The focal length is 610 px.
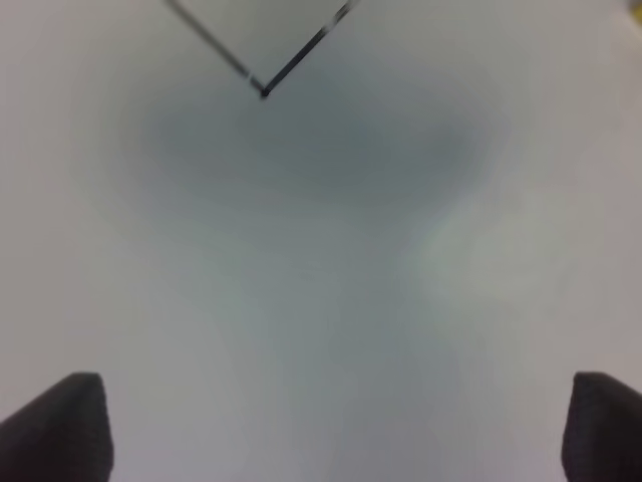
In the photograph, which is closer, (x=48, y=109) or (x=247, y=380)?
(x=48, y=109)

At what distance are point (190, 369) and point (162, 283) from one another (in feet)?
0.139

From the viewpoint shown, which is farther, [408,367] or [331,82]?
[408,367]

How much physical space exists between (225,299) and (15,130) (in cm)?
11.2

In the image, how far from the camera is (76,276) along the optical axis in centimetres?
27.2

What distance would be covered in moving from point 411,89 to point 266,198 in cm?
7.3

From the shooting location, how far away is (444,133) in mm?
242

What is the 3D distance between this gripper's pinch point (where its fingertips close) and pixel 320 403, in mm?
162

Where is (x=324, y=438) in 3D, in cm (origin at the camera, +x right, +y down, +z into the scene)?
(-0.1, 9.0, 28.4)

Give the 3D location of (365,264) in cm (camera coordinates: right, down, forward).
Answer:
(1.7, 0.8, 26.0)

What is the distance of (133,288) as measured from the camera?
0.272 m

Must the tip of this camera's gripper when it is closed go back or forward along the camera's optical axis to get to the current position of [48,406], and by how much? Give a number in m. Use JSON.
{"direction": "back", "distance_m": 0.021}

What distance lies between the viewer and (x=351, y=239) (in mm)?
257

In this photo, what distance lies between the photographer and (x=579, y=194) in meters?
0.244

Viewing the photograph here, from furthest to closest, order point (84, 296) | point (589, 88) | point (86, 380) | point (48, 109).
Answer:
point (84, 296) > point (48, 109) > point (589, 88) > point (86, 380)

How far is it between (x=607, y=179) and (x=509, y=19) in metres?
0.073

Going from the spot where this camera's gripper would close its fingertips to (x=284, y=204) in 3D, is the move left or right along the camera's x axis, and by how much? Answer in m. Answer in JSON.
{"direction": "left", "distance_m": 0.021}

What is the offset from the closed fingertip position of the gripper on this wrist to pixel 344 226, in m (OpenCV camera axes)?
(0.004, -0.038, 0.132)

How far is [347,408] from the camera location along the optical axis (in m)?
0.279

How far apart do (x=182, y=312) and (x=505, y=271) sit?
0.142 meters

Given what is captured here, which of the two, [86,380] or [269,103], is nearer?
[86,380]

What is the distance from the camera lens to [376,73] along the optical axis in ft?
0.780

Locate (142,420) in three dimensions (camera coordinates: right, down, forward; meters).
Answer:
(-0.087, 0.083, 0.290)

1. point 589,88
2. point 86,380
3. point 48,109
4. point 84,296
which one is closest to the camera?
point 86,380

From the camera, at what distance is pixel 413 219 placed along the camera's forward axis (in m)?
0.252

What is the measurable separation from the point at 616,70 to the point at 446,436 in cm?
16.9

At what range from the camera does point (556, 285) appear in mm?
255
